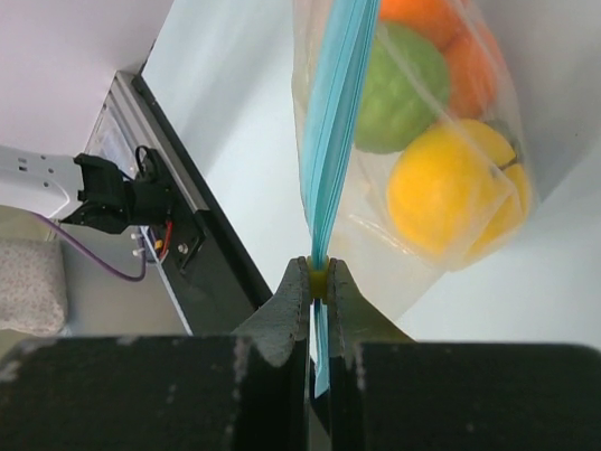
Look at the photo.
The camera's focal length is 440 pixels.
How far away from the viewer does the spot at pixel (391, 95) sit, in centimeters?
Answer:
approximately 25.4 cm
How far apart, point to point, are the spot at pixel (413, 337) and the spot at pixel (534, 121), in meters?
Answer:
approximately 0.194 m
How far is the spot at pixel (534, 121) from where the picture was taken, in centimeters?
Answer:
approximately 30.5 cm
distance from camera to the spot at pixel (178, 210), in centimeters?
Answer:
approximately 61.3 cm
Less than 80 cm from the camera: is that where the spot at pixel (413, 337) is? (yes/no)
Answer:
yes
